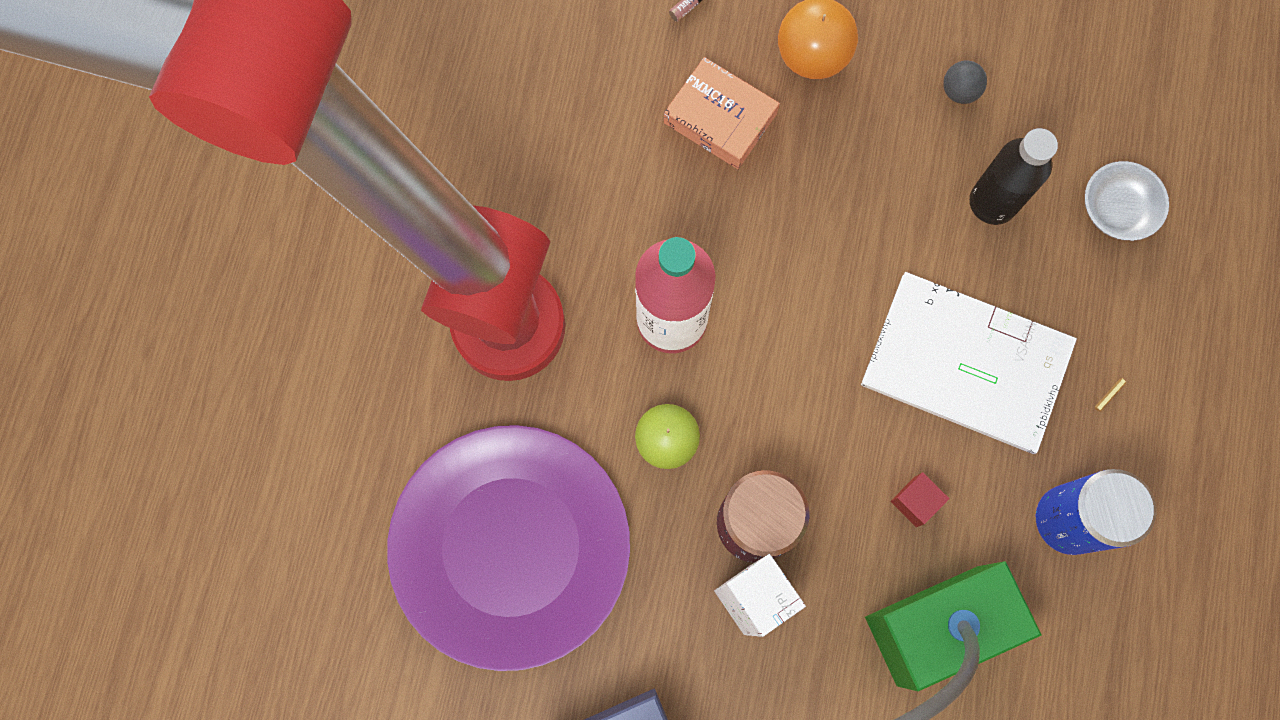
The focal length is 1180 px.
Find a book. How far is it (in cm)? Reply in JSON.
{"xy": [969, 363], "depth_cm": 114.0}
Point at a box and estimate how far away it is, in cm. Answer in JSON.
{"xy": [721, 112], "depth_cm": 118.2}
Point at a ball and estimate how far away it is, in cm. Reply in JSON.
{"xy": [965, 82], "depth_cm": 117.4}
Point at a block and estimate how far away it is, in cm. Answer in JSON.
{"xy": [919, 500], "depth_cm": 108.9}
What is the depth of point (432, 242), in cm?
85.3
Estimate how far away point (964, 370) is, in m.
1.14
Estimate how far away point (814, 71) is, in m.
1.17
